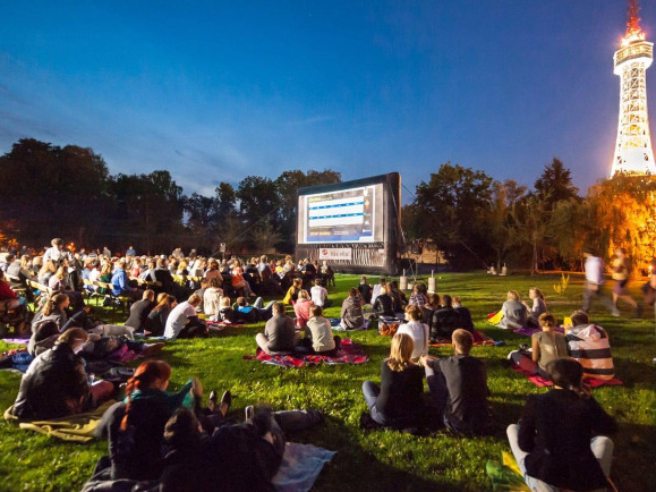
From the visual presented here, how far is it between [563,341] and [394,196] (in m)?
13.4

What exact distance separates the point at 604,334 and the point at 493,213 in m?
28.0

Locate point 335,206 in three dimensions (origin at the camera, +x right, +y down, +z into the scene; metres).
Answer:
(0.47, -2.06, 20.81)

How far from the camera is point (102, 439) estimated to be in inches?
147

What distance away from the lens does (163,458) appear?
2.64m

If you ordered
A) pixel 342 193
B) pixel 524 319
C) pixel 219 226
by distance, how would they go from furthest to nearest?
1. pixel 219 226
2. pixel 342 193
3. pixel 524 319

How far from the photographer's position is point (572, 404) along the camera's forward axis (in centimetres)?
227

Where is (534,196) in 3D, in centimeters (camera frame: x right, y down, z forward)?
(1903, -453, 3491)

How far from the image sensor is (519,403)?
437 cm

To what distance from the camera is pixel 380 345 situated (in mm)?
7185

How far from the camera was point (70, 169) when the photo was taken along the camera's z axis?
3831 centimetres

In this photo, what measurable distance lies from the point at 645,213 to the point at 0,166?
157 ft

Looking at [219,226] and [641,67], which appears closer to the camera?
[219,226]

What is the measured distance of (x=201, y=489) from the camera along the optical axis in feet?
7.63

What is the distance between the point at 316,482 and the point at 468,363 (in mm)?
1635

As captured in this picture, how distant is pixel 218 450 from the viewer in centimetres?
245

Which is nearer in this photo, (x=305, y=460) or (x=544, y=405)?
(x=544, y=405)

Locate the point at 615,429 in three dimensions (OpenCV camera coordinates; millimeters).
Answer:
(1762, 1120, 2281)

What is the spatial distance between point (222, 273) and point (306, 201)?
10303 mm

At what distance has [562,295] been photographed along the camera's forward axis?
13907 millimetres

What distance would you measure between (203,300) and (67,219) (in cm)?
3425

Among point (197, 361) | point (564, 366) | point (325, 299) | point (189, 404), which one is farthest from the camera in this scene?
point (325, 299)
